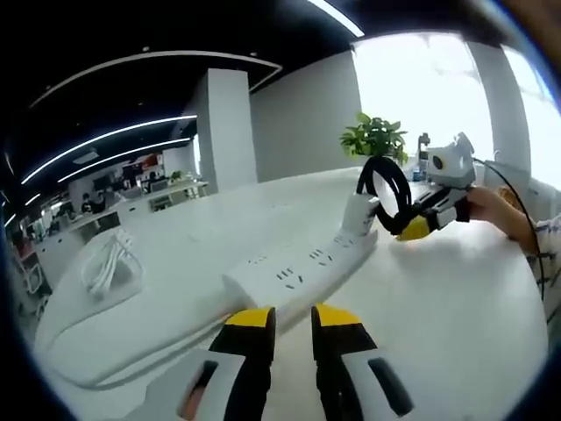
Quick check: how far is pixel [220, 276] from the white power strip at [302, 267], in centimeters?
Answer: 10.4
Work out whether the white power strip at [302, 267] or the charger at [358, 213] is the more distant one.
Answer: charger
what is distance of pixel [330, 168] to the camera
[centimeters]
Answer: 249.9
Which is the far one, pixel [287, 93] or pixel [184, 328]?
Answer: pixel [287, 93]
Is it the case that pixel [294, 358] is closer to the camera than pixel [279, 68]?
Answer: Yes
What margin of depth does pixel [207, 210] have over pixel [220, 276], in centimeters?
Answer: 33.9
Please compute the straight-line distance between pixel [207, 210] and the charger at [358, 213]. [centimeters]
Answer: 47.5
